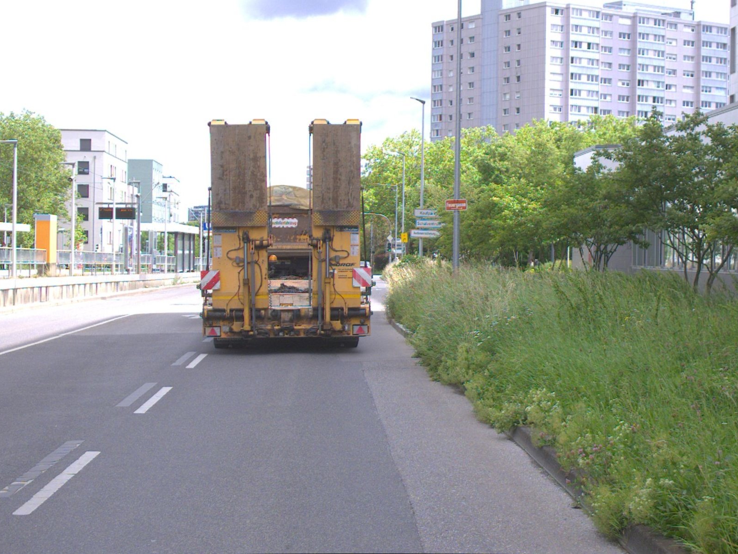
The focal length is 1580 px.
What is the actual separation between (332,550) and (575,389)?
15.7ft

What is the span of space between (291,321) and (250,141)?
272cm

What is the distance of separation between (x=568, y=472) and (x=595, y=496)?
143 centimetres

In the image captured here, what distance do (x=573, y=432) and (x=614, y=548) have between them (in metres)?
2.60

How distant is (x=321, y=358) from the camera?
2342cm

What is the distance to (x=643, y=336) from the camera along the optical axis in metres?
15.3

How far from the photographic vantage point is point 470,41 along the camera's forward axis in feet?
116

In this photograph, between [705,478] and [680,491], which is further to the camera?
[680,491]

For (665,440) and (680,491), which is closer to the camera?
(680,491)

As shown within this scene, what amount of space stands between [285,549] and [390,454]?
394cm

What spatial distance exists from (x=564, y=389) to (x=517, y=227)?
3364 cm

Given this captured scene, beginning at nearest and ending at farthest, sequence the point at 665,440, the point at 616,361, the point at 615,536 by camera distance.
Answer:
the point at 615,536 < the point at 665,440 < the point at 616,361

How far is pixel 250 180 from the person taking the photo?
2300 cm

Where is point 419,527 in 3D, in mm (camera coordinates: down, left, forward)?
(1401, -282, 8904)

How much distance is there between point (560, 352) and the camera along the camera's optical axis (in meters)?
13.8

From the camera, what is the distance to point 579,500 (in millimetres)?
9750

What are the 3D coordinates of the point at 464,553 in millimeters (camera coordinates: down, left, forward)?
(1427, -496, 8222)

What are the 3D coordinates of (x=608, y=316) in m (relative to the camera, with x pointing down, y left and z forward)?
(0.39, -2.43, 16.06)

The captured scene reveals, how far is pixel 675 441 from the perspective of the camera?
883 centimetres

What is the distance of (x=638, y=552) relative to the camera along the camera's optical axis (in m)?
7.97

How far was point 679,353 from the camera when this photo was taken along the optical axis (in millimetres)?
14225

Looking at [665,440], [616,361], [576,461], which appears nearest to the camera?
[665,440]
